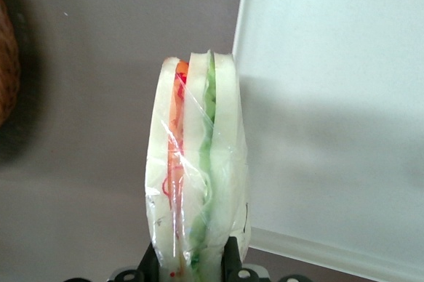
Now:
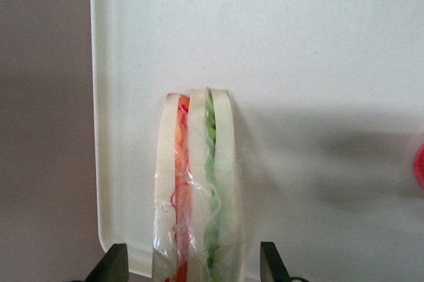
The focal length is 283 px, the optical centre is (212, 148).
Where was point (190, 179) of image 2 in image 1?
moved
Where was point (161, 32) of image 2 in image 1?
[296, 39]
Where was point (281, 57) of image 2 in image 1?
[401, 67]
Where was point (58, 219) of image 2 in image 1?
hidden
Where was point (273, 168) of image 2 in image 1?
[376, 158]
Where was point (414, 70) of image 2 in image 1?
out of view
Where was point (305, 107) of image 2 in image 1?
[414, 109]
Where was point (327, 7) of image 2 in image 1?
out of view
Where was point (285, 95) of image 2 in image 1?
[398, 98]
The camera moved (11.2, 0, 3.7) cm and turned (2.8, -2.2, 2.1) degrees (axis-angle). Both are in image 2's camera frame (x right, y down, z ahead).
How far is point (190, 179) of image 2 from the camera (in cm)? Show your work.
Match in image 1: it moved, so can't triangulate
Estimated depth ~ 15.9 cm
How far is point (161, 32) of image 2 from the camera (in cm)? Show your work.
Match in image 1: (296, 39)
Lens distortion: small
Corrected for the turn = (296, 39) rotated by (-2.8, 2.2, -2.1) degrees = (303, 50)
Disparity in x = 303 - 161 = 142 px
Pixels from centre = 303 - 212 = 91 px
Depth = (focal length * move right - pixels from centre * move ahead) / disparity = (283 * 11.2 - 91 * 3.7) / 142 = (3169.6 - 336.7) / 142 = 2832.9 / 142 = 19.9 cm
